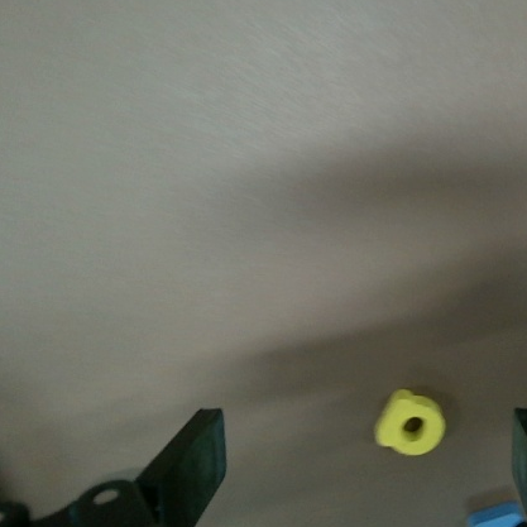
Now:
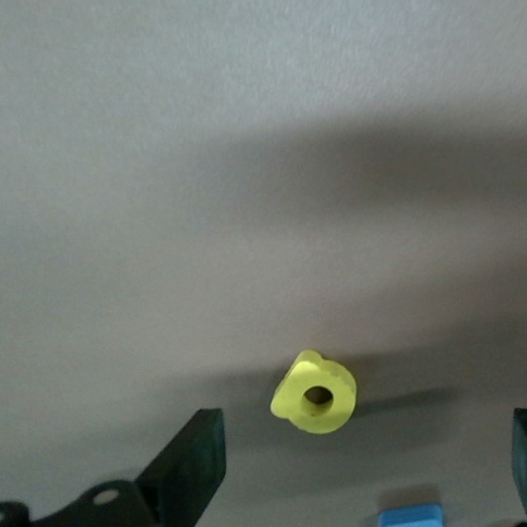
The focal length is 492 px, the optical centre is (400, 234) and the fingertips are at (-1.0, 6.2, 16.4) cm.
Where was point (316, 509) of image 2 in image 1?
[419, 518]
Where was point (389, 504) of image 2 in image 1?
[478, 506]
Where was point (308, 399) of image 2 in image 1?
[406, 429]
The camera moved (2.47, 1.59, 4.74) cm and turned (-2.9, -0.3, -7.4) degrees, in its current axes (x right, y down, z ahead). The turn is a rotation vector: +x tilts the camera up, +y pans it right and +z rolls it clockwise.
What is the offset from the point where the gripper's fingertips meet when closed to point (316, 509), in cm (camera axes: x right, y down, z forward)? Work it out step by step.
Match in image 1: (419, 518)
Lens distortion: small
With the camera's turn undone = (419, 518) rotated by (2.9, 0.3, 7.4) degrees = (387, 486)
Parallax in x = 387 - 316 = 71 px
Pixels from centre = 387 - 400 = -13 px
Depth = (focal length * move right - pixels from centre * move ahead) / parallax = (492 * 2.47 - (-13) * 4.74) / 71 = (1215.24 - (-61.62)) / 71 = 1276.86 / 71 = 18.0 cm
Right of the camera = (x - centre x) * depth / focal length = (316 - 400) * 18.0 / 492 = -3.1 cm
Down from the camera = (y - centre y) * depth / focal length = (509 - 234) * 18.0 / 492 = 10.1 cm
Offset = (right, down, depth) - fingertips = (-3.1, 10.1, 18.0) - (-1.0, 6.2, 16.4) = (-2.1, 3.9, 1.6) cm
If I closed now, would that point be between the fingertips? no
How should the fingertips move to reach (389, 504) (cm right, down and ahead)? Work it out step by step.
Match in image 1: (478, 506)
Lens distortion: small
With the camera's turn undone = (478, 506) rotated by (2.9, 0.3, 7.4) degrees = (445, 482)
Parallax in x = 445 - 389 = 56 px
Pixels from centre = 445 - 400 = 45 px
Depth = (focal length * move right - pixels from centre * move ahead) / parallax = (492 * 2.47 - 45 * 4.74) / 56 = (1215.24 - 213.3) / 56 = 1001.94 / 56 = 17.9 cm
Right of the camera = (x - centre x) * depth / focal length = (389 - 400) * 17.9 / 492 = -0.4 cm
Down from the camera = (y - centre y) * depth / focal length = (504 - 234) * 17.9 / 492 = 9.8 cm
Offset = (right, down, depth) - fingertips = (-0.4, 9.8, 17.9) - (-1.0, 6.2, 16.4) = (0.6, 3.6, 1.5) cm
If I closed now, would that point be between the fingertips? no
